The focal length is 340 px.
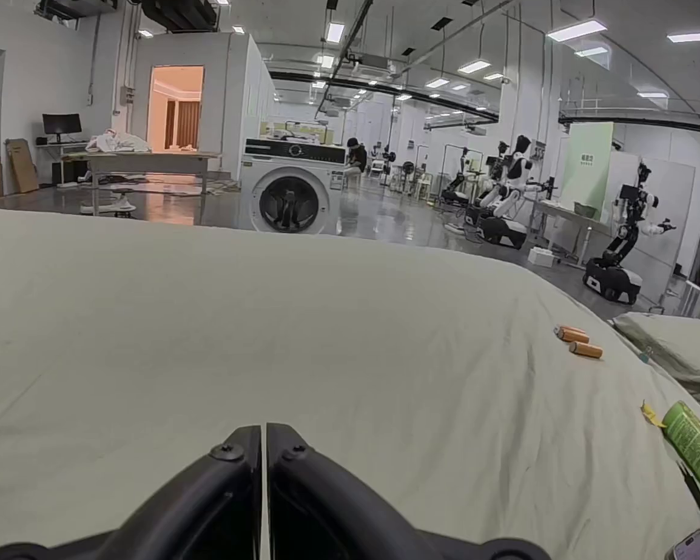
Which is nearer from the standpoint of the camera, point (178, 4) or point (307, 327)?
point (307, 327)

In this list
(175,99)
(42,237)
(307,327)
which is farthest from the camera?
(175,99)

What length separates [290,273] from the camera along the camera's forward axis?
2.120ft

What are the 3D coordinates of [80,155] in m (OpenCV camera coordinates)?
(-1.517, -0.744, 1.476)

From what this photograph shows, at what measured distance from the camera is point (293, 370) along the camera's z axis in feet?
1.22

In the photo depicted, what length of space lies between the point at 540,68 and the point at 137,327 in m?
7.96

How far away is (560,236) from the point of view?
17.462 feet

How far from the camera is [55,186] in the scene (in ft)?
13.52

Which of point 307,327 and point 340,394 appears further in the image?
point 307,327

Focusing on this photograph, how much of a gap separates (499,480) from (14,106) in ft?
20.82

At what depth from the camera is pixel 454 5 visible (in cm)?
616.6

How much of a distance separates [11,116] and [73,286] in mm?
5696

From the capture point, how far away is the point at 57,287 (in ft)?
1.33

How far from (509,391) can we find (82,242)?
853mm

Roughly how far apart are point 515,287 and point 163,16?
6598mm

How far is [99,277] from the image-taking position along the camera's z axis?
0.47 m

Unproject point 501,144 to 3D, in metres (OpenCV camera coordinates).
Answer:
(2.693, -2.256, 5.365)

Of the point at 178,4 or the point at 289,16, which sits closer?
the point at 178,4

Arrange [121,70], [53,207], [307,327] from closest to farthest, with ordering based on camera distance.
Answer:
[307,327] → [53,207] → [121,70]

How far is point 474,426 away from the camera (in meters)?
0.33

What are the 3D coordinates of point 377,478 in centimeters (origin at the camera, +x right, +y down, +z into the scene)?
(3.0, 16.1, 25.5)

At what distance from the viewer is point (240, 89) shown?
18.730 ft

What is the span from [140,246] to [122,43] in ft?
22.19
